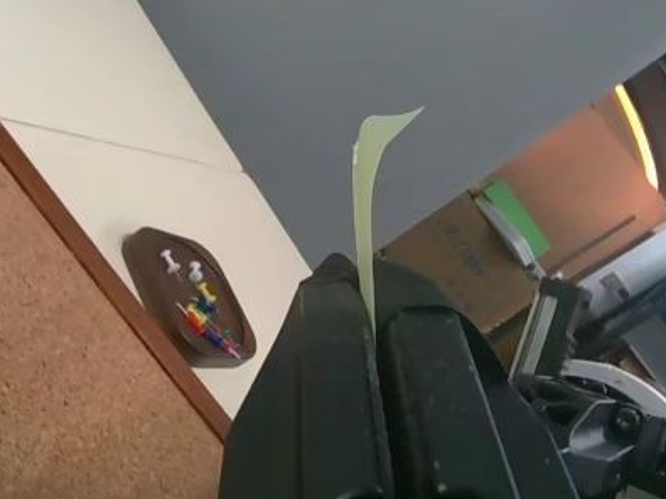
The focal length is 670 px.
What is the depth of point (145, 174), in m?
0.47
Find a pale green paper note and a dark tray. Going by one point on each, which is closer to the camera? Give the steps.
Pale green paper note: pixel (378, 130), depth ≈ 11.4 cm
Dark tray: pixel (161, 290), depth ≈ 35.7 cm
Compare the depths: 11.4 < 35.7
Answer: pale green paper note
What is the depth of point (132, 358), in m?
0.30
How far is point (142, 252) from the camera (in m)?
0.37
